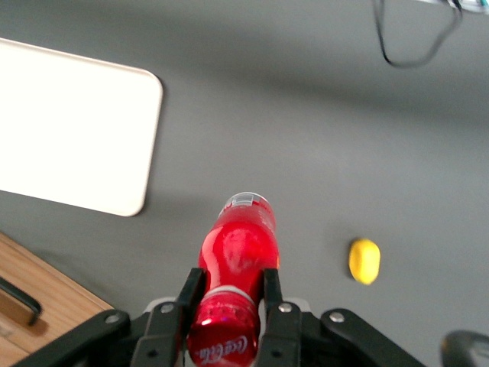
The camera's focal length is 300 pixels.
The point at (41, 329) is 5 inches above the table.
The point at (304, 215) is 0 inches above the table.
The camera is 22 inches above the table.
